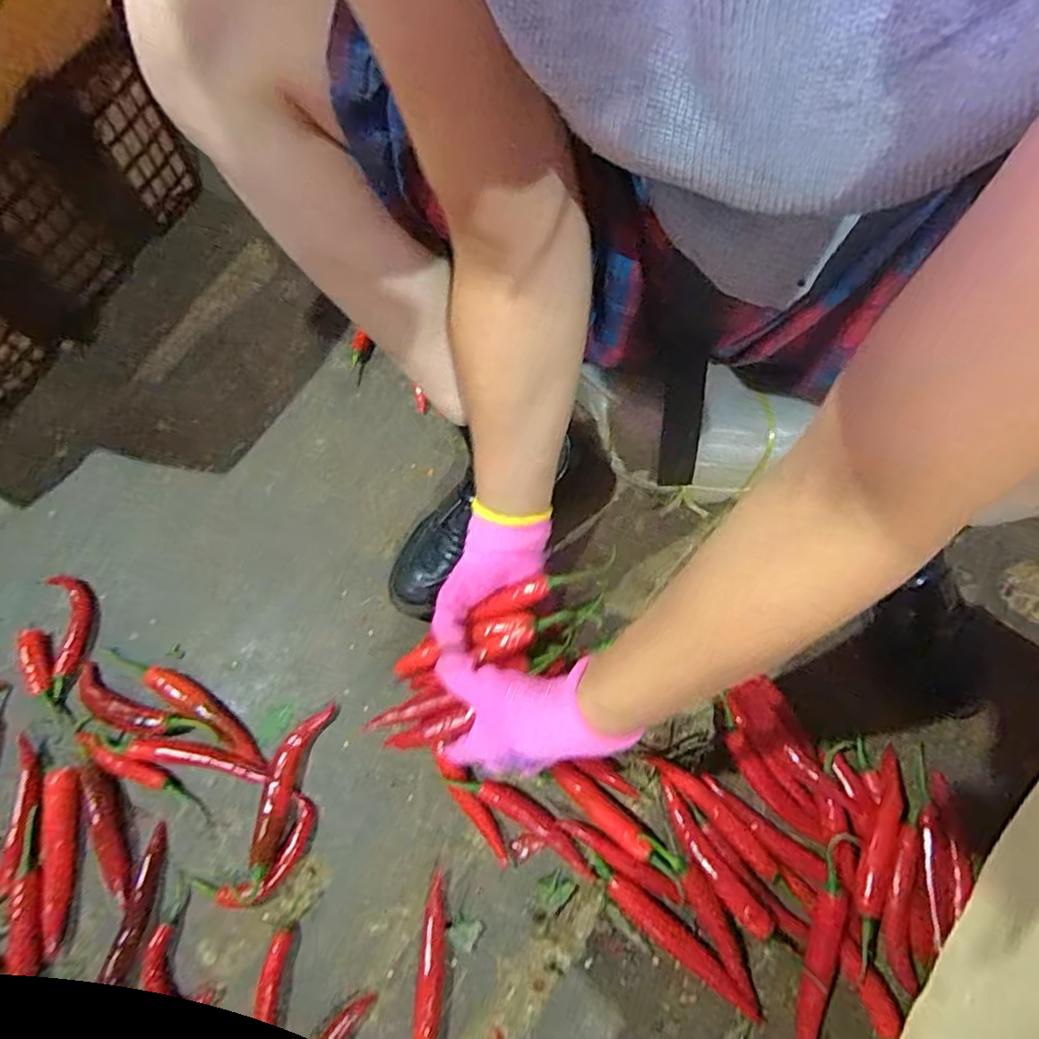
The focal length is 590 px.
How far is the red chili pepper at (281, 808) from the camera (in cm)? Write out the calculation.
Endpoints: (335, 703), (257, 899)
Physical span ≈ 18.4 cm
Apparent span = sqrt((335 - 257)^2 + (899 - 703)^2) = 211 px
Distance = focal length * physical span / apparent span = 590 * 18.4 / 211 = 51.5 cm
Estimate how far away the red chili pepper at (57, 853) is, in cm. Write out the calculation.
Endpoints: (62, 767), (53, 959)
Physical span ≈ 16.4 cm
Apparent span = sqrt((62 - 53)^2 + (959 - 767)^2) = 192 px
Distance = focal length * physical span / apparent span = 590 * 16.4 / 192 = 50.4 cm
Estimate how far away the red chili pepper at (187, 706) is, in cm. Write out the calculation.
Endpoints: (114, 653), (261, 763)
Physical span ≈ 17.1 cm
Apparent span = sqrt((261 - 114)^2 + (763 - 653)^2) = 184 px
Distance = focal length * physical span / apparent span = 590 * 17.1 / 184 = 54.8 cm
